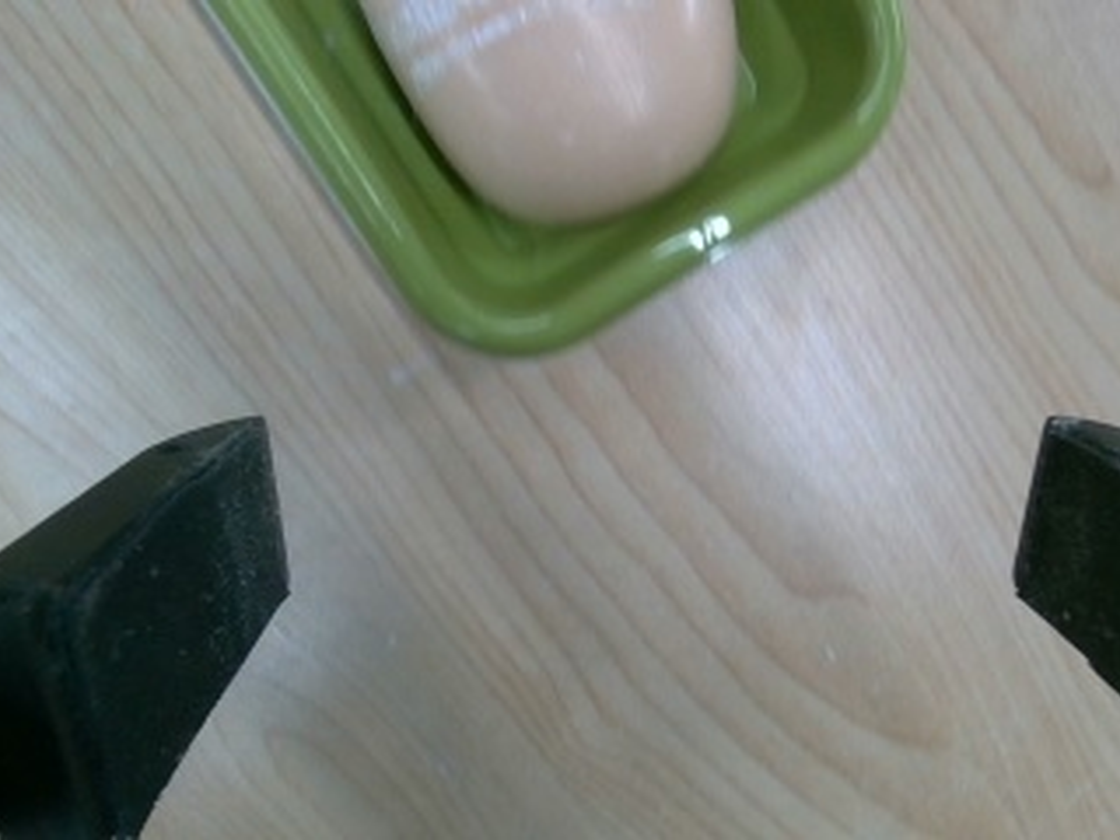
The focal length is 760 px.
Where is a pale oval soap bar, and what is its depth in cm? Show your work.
Pixel: (568, 92)
Endpoints: (418, 112), (729, 112)
Size in pixels = 729 - 418 = 311 px
Real size ≈ 5.1 cm
Distance = focal length × real size / size in pixels = 760 × 5.1 / 311 = 12.5 cm
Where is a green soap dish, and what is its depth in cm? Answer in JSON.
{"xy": [512, 285], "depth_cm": 12.9}
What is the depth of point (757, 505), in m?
0.171
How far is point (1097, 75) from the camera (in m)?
0.161
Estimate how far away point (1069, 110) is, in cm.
16.2
